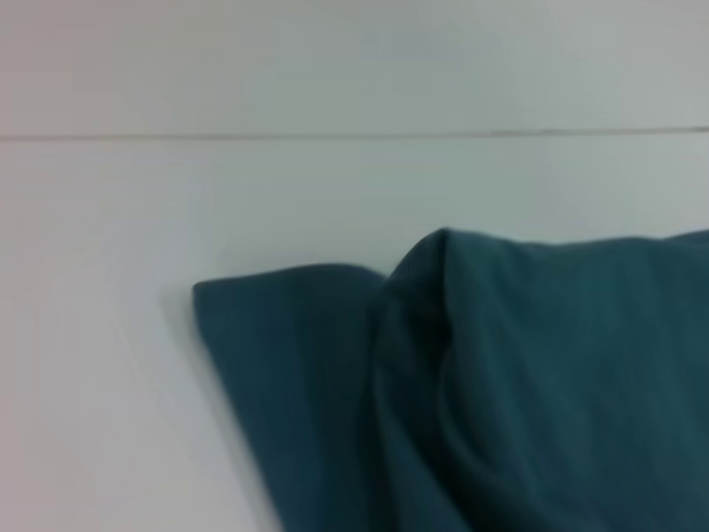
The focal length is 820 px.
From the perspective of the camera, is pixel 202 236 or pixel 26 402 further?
pixel 202 236

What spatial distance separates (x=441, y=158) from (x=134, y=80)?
137 millimetres

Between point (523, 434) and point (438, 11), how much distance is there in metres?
0.31

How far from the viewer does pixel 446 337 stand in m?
0.26

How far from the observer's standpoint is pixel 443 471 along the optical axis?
0.23 meters

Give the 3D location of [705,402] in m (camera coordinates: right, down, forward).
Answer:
(0.121, 0.047, 0.287)

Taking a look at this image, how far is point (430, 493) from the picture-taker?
22.5cm

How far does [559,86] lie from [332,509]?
307 mm

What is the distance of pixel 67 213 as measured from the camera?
0.29 meters

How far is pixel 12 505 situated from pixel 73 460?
0.75 inches

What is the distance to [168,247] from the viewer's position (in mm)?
288

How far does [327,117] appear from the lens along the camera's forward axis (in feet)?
1.22

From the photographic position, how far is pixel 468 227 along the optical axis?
1.130ft

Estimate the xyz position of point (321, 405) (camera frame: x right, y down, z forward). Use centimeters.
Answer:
(-1.0, 4.2, 24.9)

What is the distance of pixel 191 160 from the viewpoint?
0.33m

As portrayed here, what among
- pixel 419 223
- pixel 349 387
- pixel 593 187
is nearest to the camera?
pixel 349 387

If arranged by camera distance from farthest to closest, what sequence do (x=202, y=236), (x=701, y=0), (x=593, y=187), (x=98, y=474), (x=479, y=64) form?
1. (x=701, y=0)
2. (x=479, y=64)
3. (x=593, y=187)
4. (x=202, y=236)
5. (x=98, y=474)

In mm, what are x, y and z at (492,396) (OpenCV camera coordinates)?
(39, 37, 233)

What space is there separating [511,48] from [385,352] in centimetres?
27.3

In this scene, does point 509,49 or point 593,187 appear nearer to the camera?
point 593,187

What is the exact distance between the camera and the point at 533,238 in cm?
35.2

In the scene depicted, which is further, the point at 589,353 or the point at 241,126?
the point at 241,126

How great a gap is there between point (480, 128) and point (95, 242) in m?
0.20
